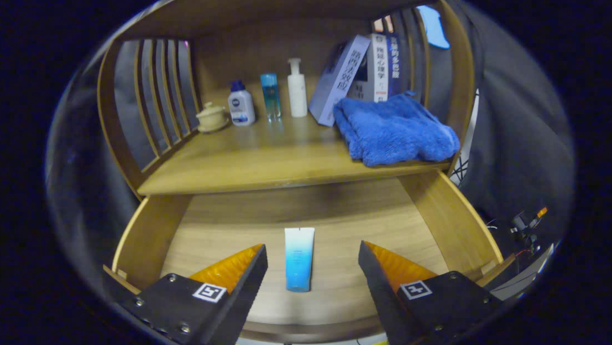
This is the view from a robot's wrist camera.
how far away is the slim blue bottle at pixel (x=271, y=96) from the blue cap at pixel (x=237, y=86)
3.6 in.

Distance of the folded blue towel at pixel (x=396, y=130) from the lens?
8.1 in.

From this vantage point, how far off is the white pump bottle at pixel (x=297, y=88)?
16.3 in.

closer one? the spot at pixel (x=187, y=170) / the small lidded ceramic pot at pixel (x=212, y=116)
The spot at pixel (x=187, y=170).

